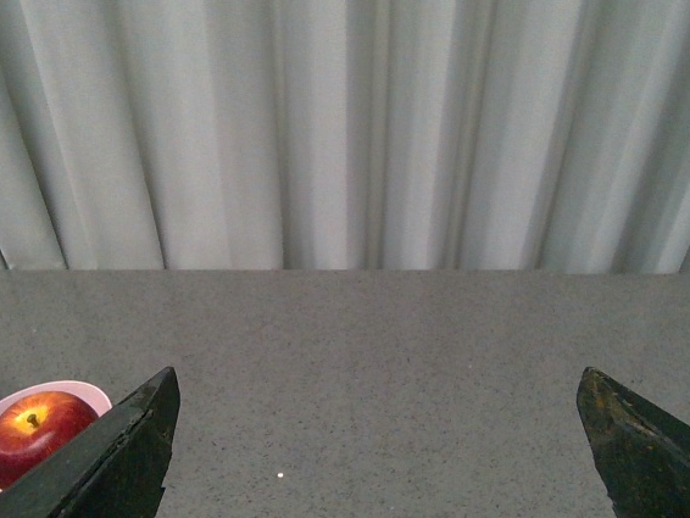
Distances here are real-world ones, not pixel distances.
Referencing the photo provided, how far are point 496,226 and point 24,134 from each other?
0.658 metres

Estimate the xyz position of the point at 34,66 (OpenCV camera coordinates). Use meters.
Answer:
(-0.373, -0.232, 0.572)

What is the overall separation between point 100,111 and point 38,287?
26.3 centimetres

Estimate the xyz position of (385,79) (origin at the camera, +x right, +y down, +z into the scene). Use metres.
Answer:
(0.052, -0.228, 0.624)

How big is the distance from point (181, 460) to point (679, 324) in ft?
1.982

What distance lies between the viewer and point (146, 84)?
0.587m

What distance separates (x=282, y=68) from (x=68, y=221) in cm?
37.5

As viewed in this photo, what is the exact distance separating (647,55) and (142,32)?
23.66 inches

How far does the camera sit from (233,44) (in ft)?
1.844

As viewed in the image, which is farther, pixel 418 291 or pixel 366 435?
pixel 418 291

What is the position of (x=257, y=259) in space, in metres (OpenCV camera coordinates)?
(-0.127, 0.000, 0.707)

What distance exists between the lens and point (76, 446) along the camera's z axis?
0.072 m

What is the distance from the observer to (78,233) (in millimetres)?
690

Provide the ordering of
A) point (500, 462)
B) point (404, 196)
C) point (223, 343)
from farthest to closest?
1. point (404, 196)
2. point (223, 343)
3. point (500, 462)

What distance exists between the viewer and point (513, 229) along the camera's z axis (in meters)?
0.707

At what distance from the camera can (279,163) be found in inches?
26.04

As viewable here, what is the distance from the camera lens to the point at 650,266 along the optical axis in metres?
0.740

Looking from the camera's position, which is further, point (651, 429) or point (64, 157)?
point (64, 157)

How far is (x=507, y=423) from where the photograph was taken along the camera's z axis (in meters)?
0.462

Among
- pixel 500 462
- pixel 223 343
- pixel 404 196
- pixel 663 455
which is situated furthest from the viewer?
pixel 404 196

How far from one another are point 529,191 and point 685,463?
0.648 metres

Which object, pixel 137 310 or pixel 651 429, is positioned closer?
pixel 651 429

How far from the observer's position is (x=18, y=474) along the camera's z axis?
331 millimetres
